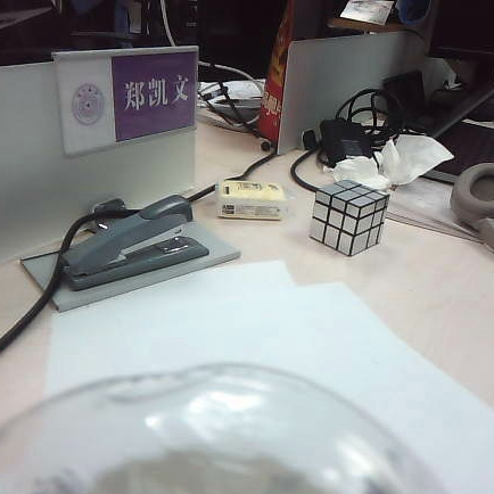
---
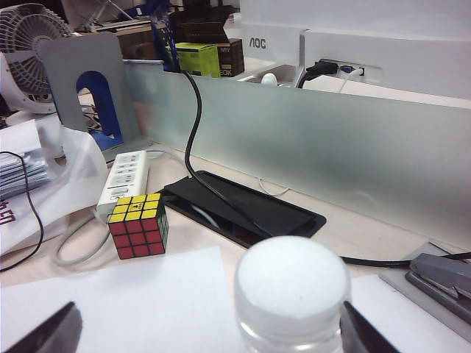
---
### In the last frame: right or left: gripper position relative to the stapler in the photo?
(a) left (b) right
(a) left

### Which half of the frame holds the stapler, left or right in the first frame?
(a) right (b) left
(b) left

